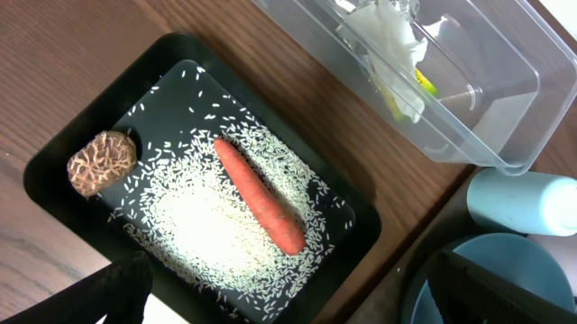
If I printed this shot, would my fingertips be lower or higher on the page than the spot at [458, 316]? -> higher
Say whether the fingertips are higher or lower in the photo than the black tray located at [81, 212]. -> lower
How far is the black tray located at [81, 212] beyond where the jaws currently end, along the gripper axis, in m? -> 0.145 meters
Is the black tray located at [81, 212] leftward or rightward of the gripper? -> left
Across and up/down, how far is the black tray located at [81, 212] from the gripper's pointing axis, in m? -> left: 0.189 meters, down: 0.085 meters
